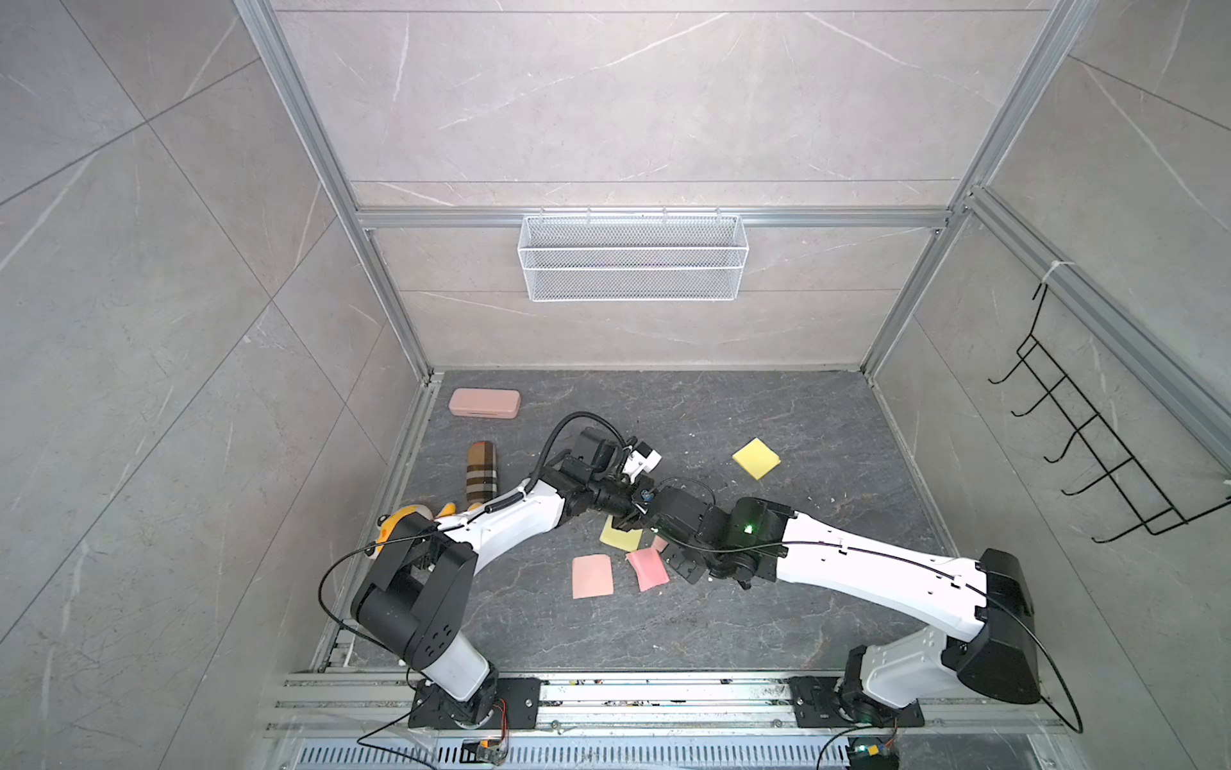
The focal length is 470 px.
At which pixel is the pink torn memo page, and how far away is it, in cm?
(592, 573), 88.9 cm
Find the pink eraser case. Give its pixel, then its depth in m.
(502, 403), 1.132 m
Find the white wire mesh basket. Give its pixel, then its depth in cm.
(665, 264), 90.2 cm
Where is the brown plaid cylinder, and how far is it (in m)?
(481, 457), 1.020 m
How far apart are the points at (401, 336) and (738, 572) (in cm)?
99.1
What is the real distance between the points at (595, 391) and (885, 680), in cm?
82.1
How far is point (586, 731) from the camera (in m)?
0.731
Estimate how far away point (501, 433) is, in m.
1.105
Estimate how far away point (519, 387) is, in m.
1.200
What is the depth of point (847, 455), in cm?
106.7
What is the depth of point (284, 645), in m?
0.773
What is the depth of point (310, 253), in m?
0.826
